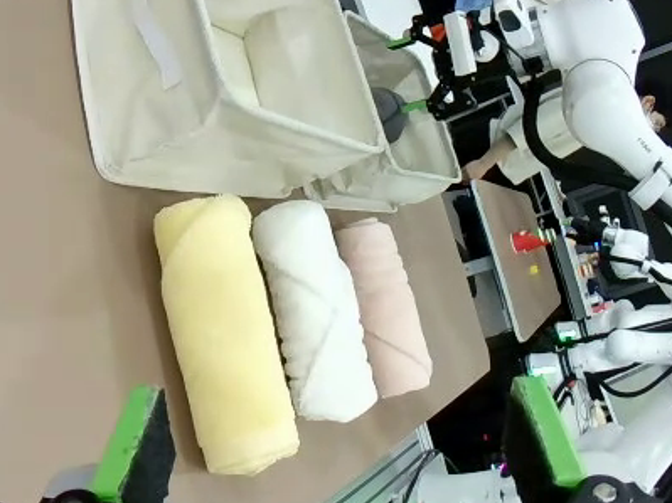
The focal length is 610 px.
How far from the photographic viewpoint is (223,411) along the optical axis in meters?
0.424

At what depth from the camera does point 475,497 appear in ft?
3.236

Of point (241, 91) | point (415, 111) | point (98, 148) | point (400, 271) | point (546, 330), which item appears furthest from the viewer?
point (546, 330)

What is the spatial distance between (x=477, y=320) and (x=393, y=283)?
1.744 ft

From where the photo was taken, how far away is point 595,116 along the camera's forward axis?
713 mm

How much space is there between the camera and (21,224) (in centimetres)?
37.0

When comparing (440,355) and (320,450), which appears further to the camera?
(440,355)

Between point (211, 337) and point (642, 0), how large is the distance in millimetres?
4438

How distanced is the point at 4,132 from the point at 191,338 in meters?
0.202

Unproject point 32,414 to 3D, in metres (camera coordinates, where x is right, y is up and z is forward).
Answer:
(-0.186, -0.102, 0.336)

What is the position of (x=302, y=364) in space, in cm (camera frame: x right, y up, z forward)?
(-3.0, -10.2, 54.8)

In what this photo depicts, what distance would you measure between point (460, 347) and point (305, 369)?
573 mm

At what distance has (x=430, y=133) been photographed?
3.057ft

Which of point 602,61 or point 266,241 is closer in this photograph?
point 266,241

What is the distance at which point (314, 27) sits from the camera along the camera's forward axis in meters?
0.661

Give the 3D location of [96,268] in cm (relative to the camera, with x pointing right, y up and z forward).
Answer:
(-17.3, -1.3, 42.1)

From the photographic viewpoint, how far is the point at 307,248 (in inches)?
22.24

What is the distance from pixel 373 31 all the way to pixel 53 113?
50.5cm

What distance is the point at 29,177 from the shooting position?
1.270 ft

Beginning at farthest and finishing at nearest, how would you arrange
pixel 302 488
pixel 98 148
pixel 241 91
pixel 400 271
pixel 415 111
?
pixel 415 111, pixel 400 271, pixel 241 91, pixel 302 488, pixel 98 148

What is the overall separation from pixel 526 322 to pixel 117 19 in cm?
196.0

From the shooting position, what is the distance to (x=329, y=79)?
0.659 metres
